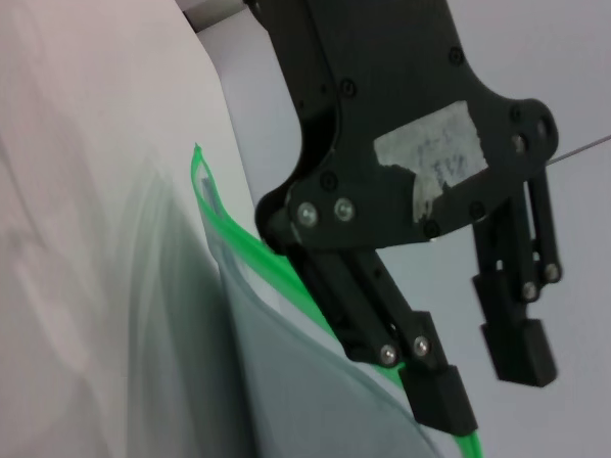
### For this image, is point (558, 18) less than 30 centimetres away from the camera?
no

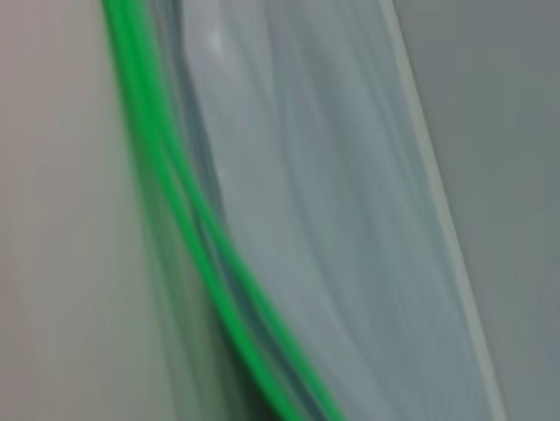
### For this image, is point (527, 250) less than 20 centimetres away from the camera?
no

